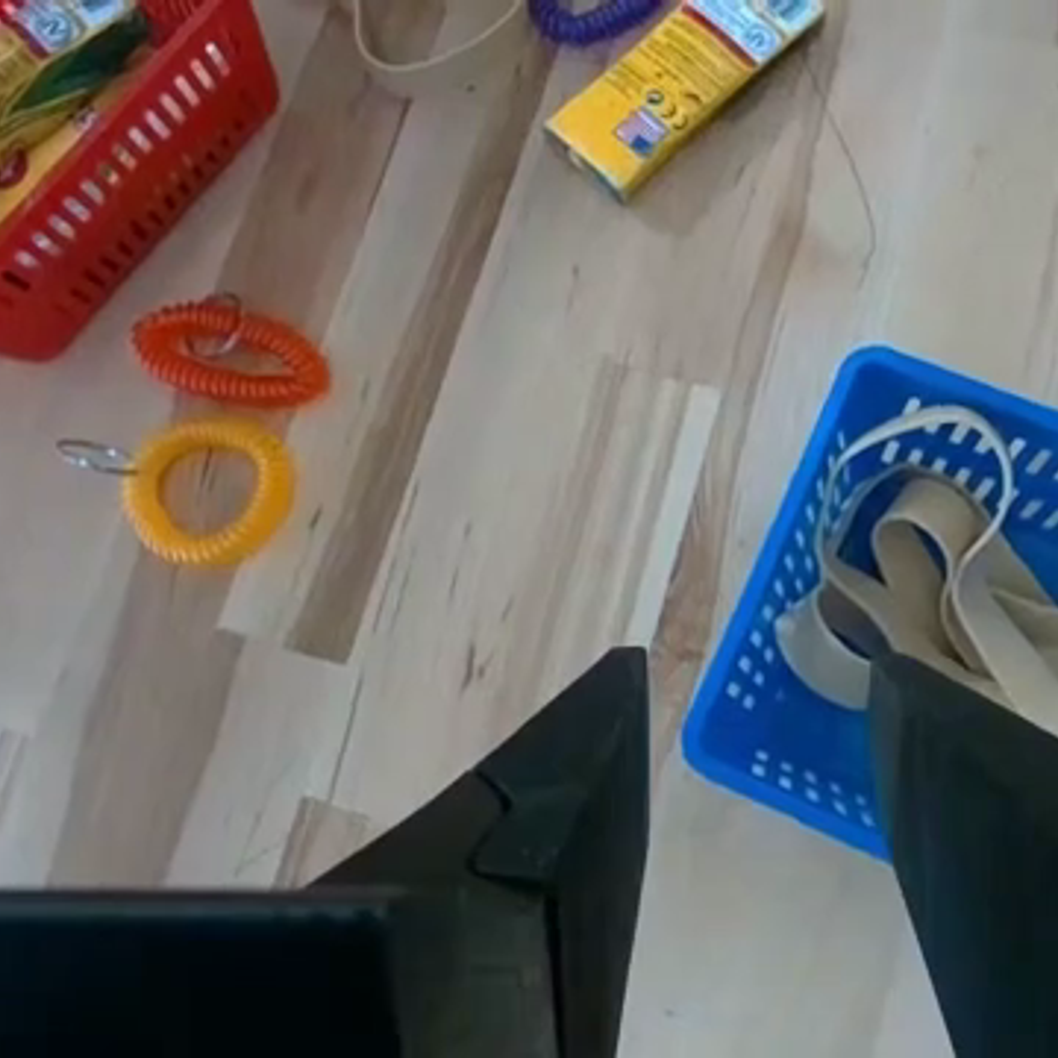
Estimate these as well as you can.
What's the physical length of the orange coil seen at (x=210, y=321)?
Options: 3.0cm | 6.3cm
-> 6.3cm
